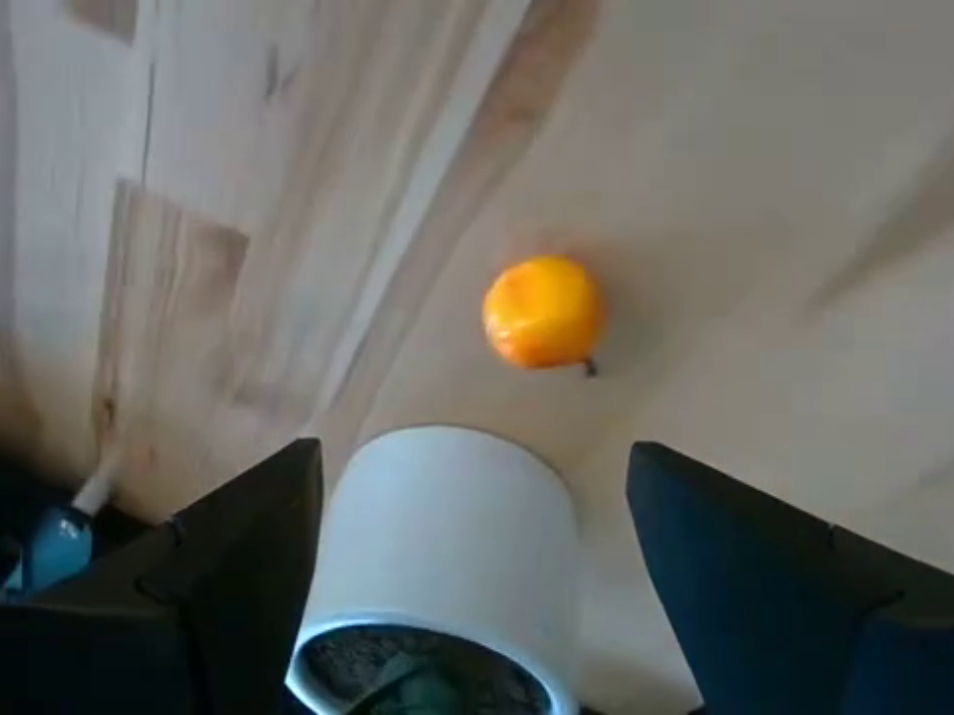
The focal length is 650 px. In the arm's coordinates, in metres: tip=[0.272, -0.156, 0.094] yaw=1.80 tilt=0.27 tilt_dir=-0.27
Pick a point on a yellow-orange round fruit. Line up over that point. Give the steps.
Yellow-orange round fruit: at (543, 300)
Spot straight below the gripper: (490, 272)
Error right in the image ≈ 0.014 m
Error up in the image ≈ -0.002 m
Image right, in the arm's axes = (cos(yaw), sin(yaw)) = (cos(1.80), sin(1.80)) = (-0.227, 0.974)
Image up, in the arm's axes = (-sin(yaw), cos(yaw)) = (-0.974, -0.227)
Move = error right × image right + error up × image up = 0.014 × (-0.227, 0.974) + (-0.002) × (-0.974, -0.227) = (-0.001, 0.014) m
Target = tip + move = (0.272, -0.156) + (-0.001, 0.014) = (0.271, -0.142) m
Length of the move = √((-0.001)² + 0.014²) = 0.014 m
Lined up before moving (within 0.02 m)? 0.014 < 0.02, so yes
